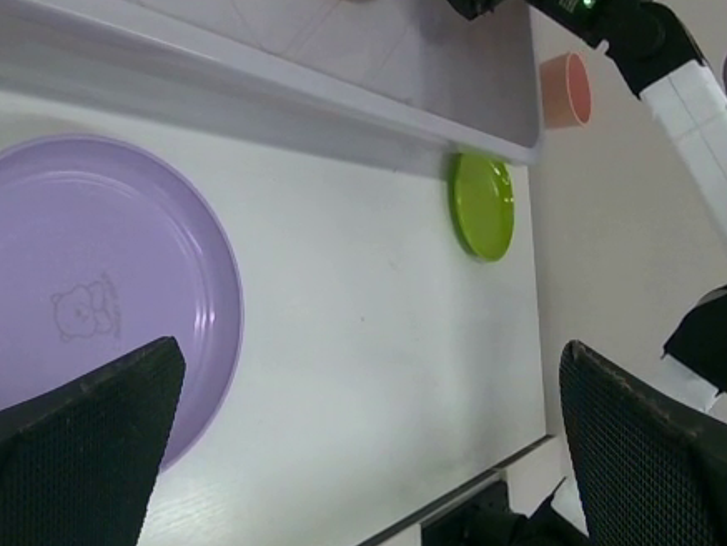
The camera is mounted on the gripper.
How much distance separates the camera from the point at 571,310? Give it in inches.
36.7 inches
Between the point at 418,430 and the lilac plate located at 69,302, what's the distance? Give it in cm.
38.6 centimetres
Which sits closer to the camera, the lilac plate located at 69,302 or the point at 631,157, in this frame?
the lilac plate located at 69,302
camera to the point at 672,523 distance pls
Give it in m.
0.084 metres
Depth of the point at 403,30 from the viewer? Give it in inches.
26.7 inches
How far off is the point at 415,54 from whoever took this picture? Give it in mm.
694 millimetres
